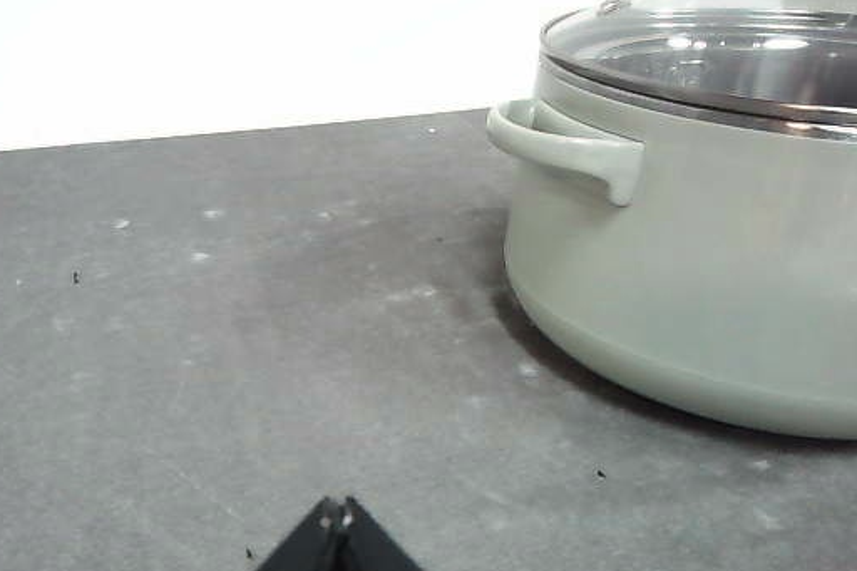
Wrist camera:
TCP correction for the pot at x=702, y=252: Right 13.5 centimeters, up 1.3 centimeters
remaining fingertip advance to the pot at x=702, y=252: 16.6 centimeters
